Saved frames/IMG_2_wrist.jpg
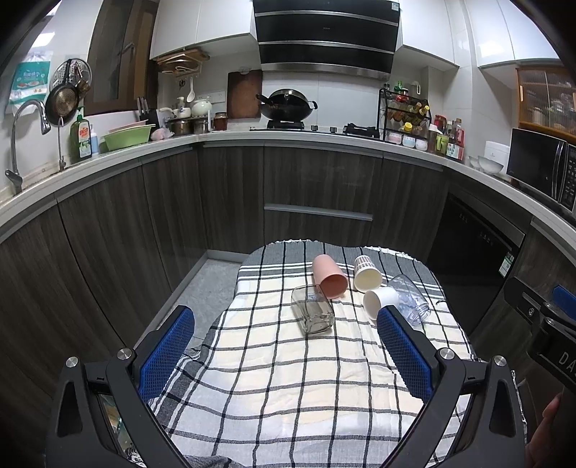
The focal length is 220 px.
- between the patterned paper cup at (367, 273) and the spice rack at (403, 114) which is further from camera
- the spice rack
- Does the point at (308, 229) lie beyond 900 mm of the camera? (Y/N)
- Y
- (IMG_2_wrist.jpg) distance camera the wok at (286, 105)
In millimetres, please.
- about 1034 mm
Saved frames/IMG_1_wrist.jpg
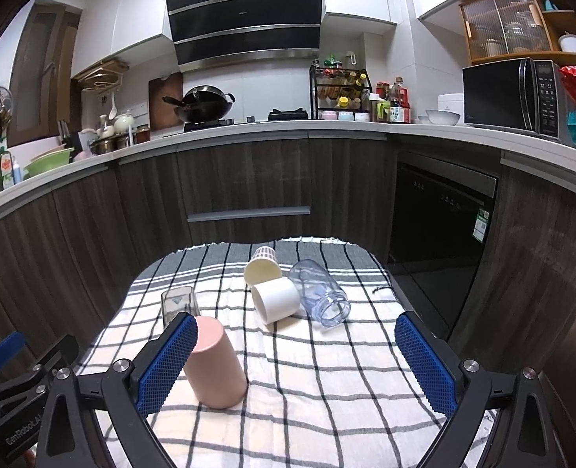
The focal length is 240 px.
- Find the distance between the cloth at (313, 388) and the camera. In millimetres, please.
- about 264 mm
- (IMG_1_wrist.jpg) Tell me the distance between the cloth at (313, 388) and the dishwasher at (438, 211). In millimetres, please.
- about 709 mm
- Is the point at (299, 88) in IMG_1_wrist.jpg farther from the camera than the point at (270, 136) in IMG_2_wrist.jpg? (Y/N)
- Y
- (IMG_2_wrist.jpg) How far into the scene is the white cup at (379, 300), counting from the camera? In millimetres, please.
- about 425 mm
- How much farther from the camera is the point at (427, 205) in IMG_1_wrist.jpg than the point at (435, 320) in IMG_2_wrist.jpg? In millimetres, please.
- 339 mm
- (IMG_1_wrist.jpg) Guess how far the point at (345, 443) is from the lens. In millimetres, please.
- about 186 mm
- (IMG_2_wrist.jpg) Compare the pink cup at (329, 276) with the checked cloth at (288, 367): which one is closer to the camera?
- the checked cloth
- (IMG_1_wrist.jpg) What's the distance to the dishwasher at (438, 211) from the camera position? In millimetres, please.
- about 707 mm
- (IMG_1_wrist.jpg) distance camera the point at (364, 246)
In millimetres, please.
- about 1191 mm
